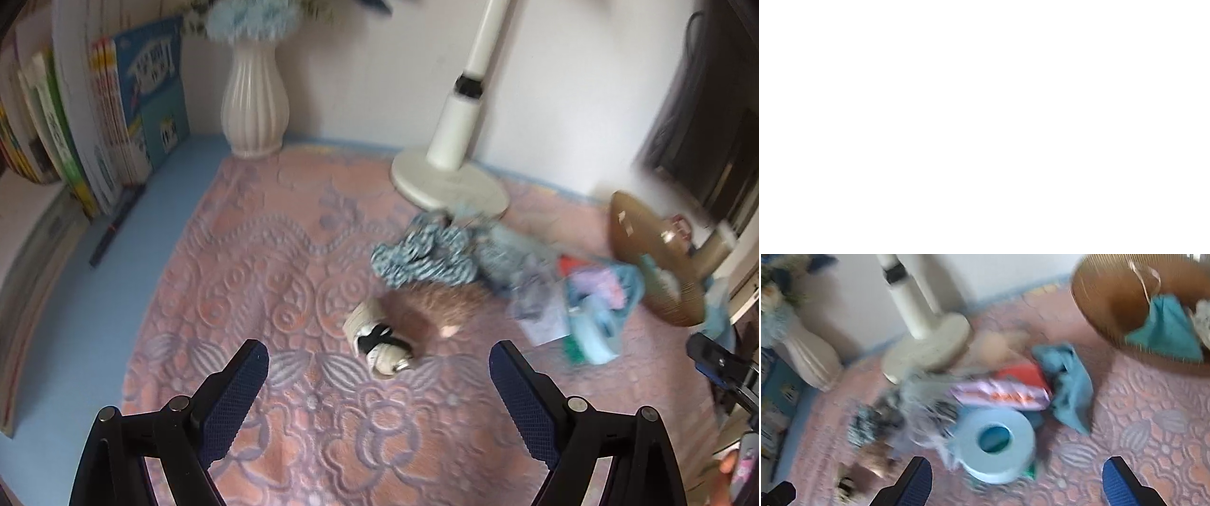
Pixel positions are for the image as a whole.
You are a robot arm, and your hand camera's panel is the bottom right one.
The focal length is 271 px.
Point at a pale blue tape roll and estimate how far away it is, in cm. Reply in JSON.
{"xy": [997, 444], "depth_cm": 22.4}
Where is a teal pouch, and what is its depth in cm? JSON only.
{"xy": [1169, 332], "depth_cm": 25.9}
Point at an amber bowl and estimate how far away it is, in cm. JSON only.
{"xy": [1104, 273], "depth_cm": 32.7}
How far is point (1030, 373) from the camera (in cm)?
25.9
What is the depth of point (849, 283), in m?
0.40
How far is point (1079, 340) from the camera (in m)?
0.32
